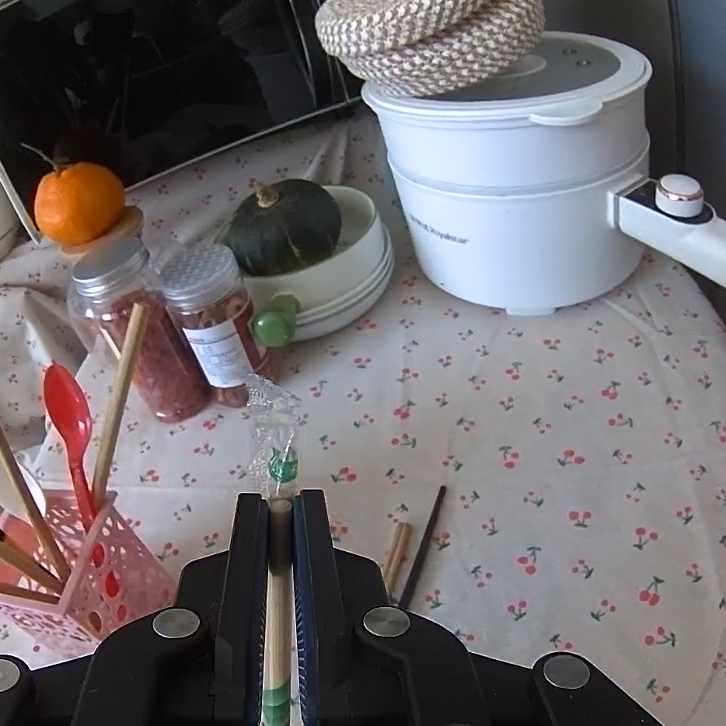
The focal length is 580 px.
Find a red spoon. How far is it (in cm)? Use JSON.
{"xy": [68, 411], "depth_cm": 27.5}
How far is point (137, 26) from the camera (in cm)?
50.0
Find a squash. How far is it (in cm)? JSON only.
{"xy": [284, 228], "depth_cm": 46.5}
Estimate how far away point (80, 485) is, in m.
0.28
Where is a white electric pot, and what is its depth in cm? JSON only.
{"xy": [531, 200], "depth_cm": 36.1}
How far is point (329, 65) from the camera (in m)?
0.57
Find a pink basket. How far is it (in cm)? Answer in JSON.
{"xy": [116, 583], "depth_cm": 28.5}
